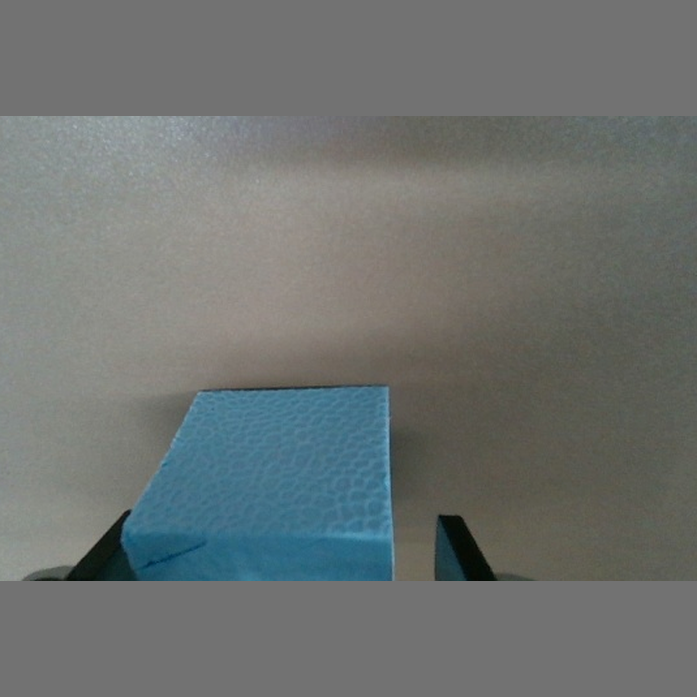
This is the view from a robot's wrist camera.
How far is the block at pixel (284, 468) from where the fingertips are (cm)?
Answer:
5.9 centimetres
